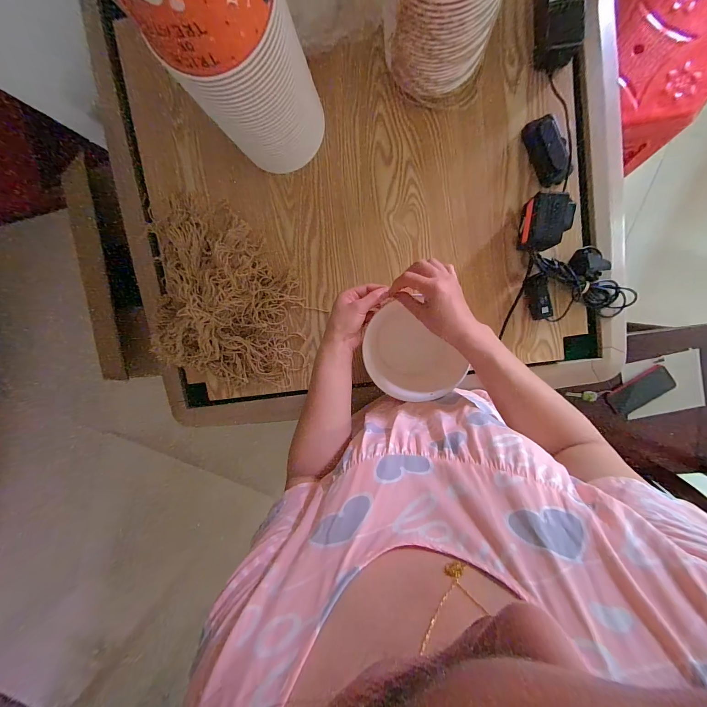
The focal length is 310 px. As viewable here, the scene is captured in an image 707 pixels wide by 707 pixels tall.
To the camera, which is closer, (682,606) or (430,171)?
(682,606)

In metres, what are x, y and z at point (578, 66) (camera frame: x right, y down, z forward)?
(0.381, -0.487, 0.523)

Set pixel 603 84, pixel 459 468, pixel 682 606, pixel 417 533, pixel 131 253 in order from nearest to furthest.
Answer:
pixel 682 606
pixel 417 533
pixel 459 468
pixel 603 84
pixel 131 253

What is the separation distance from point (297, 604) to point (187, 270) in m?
0.557

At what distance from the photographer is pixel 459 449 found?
0.323 m

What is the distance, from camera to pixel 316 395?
17.36 inches

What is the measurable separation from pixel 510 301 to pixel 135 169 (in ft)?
2.595

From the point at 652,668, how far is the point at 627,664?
0.011 m

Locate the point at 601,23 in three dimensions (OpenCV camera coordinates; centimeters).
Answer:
(41.4, -55.1, 51.4)

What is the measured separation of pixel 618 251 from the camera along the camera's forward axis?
1.785 ft

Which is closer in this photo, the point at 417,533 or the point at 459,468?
the point at 417,533

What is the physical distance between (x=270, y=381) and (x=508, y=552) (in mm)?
512

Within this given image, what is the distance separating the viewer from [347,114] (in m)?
0.557

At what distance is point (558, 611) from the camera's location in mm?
191

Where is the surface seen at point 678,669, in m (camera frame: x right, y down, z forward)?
(0.171, 0.166, 0.162)

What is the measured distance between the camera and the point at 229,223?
1.953 ft

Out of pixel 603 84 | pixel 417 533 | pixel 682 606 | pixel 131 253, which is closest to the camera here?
pixel 682 606

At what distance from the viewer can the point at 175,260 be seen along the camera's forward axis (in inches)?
23.15

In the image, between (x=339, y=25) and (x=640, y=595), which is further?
(x=339, y=25)

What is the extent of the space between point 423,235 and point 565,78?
12.86 inches

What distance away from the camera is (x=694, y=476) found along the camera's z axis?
860 mm

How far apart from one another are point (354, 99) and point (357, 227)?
218 millimetres

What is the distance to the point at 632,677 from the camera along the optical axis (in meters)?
0.162
